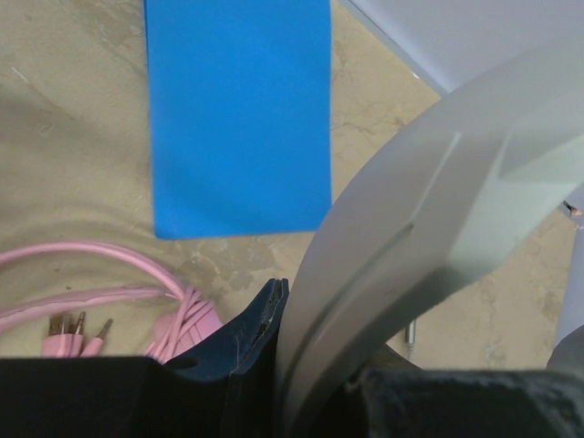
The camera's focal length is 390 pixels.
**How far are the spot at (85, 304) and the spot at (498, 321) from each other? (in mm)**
I get 472 millimeters.

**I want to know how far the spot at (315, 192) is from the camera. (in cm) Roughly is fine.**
The spot at (315, 192) sits about 37 centimeters away.

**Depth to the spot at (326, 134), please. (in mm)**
Estimated at 370 millimeters.

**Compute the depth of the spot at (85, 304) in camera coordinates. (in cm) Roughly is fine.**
Maybe 28 centimeters.

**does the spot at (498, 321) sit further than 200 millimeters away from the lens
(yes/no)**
Yes.

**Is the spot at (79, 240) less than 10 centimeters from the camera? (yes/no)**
No.

